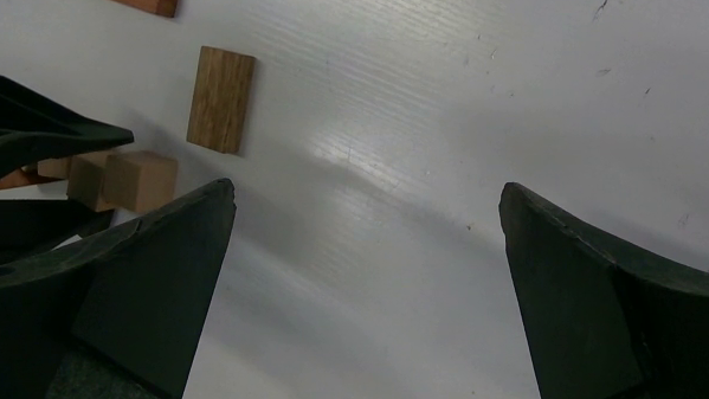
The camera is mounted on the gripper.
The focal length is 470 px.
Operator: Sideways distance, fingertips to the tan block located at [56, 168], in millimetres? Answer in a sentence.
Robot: With respect to the gripper tips, the lateral displacement of the tan block located at [56, 168] is 211 millimetres to the left.
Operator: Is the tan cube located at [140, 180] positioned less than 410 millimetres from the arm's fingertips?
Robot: Yes.
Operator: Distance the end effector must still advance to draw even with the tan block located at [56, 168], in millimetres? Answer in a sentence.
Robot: Depth-wise, along the approach, the tan block located at [56, 168] lies in front of the fingers by 94 millimetres.
